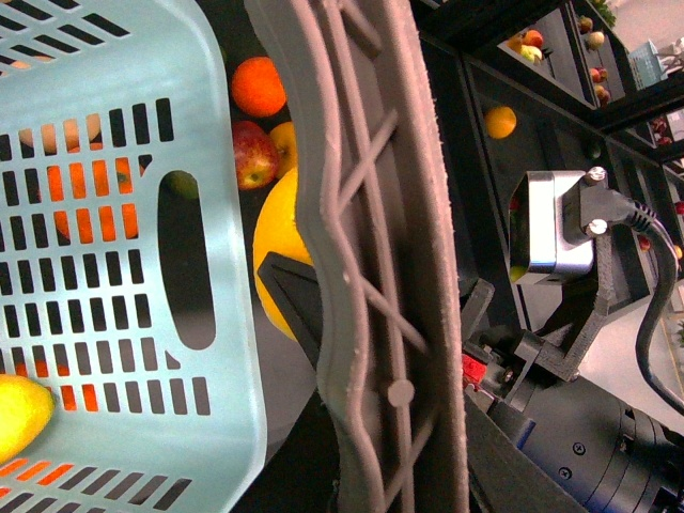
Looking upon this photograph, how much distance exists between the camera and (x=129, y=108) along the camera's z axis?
0.256 metres

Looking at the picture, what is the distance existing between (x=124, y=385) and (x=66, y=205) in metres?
0.118

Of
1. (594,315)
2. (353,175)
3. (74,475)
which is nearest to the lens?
(353,175)

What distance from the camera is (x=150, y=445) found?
0.817ft

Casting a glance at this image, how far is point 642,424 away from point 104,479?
0.867 ft

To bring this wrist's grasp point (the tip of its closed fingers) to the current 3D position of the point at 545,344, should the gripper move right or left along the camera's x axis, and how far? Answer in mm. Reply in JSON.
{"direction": "right", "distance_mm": 68}

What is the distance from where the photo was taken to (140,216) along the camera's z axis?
257 millimetres

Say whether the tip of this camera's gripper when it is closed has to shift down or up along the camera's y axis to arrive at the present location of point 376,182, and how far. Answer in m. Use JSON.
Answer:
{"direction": "up", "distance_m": 0.033}

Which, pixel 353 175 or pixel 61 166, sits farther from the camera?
pixel 61 166

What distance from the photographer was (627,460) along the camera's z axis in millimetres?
156

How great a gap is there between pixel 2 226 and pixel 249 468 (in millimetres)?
222

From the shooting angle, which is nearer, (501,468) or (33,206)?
(501,468)

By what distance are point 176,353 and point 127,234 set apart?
80 mm

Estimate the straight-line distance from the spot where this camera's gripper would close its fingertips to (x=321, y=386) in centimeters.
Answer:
3.8

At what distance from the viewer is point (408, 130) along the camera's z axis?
0.210ft

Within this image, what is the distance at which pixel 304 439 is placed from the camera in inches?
2.72

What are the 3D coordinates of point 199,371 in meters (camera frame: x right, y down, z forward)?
(-0.083, 0.065, 0.249)

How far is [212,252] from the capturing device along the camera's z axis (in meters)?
0.232

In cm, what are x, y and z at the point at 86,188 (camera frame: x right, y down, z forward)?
(-15.6, -4.4, 25.8)

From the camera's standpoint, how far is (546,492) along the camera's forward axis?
0.061 metres

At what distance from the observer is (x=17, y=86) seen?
0.253 m

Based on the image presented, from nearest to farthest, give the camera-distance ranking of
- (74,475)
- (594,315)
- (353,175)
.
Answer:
(353,175)
(594,315)
(74,475)

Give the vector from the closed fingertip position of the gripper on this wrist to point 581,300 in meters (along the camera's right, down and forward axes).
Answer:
(0.084, -0.006, 0.061)

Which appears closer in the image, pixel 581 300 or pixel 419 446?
pixel 419 446

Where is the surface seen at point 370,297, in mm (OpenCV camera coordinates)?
(4, 6, 64)

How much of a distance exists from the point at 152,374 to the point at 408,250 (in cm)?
24.3

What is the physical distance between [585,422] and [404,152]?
148mm
